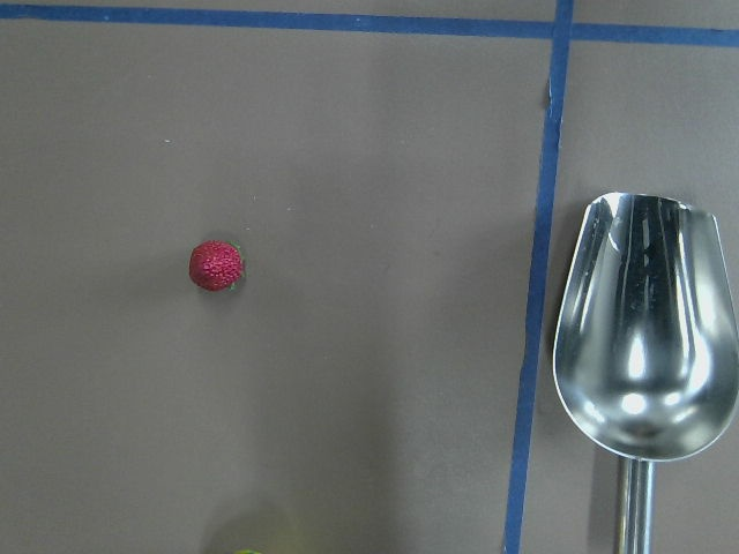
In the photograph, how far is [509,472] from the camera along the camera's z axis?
1.095 feet

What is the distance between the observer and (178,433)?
35.2 cm

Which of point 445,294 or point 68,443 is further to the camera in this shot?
point 68,443

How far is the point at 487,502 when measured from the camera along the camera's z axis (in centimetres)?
33.6

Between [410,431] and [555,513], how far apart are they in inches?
4.06

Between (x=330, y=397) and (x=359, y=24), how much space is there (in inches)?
9.20

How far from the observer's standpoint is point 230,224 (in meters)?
0.34

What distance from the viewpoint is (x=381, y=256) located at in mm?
334

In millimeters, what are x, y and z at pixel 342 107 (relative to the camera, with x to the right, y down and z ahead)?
(-18, -104, 332)

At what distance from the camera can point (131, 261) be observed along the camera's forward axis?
0.35 metres

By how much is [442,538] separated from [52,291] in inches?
11.90

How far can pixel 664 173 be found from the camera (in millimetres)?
316

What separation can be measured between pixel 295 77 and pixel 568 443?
284 mm

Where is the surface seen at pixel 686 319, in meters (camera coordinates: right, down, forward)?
(0.177, 0.025, 0.299)

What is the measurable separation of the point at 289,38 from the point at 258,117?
0.171ft

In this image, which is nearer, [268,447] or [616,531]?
[616,531]

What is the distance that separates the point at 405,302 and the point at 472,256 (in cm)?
5.0

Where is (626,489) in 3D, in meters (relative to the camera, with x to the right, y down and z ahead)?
(0.145, 0.122, 0.302)

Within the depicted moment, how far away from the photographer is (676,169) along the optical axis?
0.32m

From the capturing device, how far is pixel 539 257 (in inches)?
12.80
